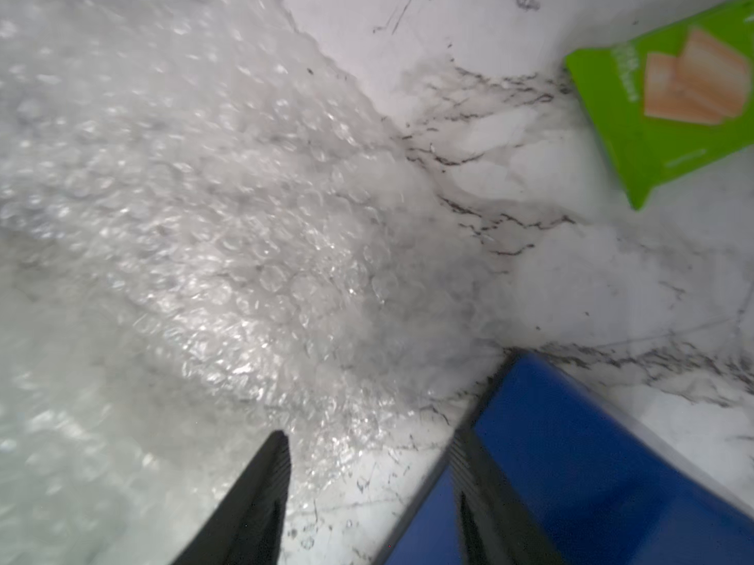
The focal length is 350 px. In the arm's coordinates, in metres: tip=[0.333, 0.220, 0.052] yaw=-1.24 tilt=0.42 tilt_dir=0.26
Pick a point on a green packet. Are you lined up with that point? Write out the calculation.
Green packet: pixel (708, 81)
Going straight down, the gripper lands at: (365, 391)
Error right in the picture ≈ 0.112 m
Error up in the picture ≈ 0.104 m
Picture right, in the arm's axes = (cos(yaw), sin(yaw)) = (cos(-1.24), sin(-1.24)) = (0.325, -0.946)
Picture up, in the arm's axes = (-sin(yaw), cos(yaw)) = (0.946, 0.325)
Move = error right · picture right + error up · picture up = 0.112 · (0.325, -0.946) + 0.104 · (0.946, 0.325) = (0.135, -0.072) m
Target = tip + move = (0.333, 0.220) + (0.135, -0.072) = (0.468, 0.148) m
Length of the move = √(0.135² + (-0.072)²) = 0.153 m
Lined up (within 0.02 m)? 0.153 ≥ 0.02, so no
